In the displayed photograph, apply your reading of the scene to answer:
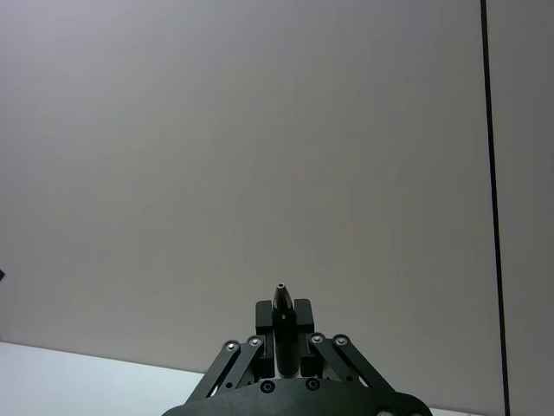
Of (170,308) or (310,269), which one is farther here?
(170,308)

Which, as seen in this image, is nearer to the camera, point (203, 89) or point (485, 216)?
point (485, 216)

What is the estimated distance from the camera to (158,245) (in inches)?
20.67

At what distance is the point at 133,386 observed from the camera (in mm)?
534

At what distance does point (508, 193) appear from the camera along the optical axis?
325mm

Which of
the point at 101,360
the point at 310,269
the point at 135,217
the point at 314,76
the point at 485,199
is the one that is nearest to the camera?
the point at 485,199

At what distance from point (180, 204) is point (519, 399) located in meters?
0.466

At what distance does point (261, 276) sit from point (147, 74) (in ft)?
1.036

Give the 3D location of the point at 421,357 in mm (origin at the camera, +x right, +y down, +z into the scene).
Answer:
(170, 172, 391)

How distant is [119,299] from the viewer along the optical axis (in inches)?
23.05

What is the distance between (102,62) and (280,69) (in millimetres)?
276

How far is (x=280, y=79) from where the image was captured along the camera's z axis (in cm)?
39.7

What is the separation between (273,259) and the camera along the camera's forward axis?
0.448 meters

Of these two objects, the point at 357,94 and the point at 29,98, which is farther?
the point at 29,98

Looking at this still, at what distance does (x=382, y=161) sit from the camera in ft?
1.209

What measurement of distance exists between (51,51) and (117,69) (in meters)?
0.130

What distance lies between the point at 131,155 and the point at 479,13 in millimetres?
459

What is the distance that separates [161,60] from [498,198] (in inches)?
16.97

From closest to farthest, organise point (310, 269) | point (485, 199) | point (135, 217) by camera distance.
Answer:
point (485, 199) → point (310, 269) → point (135, 217)

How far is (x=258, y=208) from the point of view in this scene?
0.443 meters

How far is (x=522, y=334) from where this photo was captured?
1.127ft

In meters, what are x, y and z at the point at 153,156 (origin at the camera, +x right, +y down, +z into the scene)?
(-0.176, -0.075, 0.494)

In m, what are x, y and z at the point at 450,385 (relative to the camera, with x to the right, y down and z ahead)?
(0.199, 0.201, 0.383)
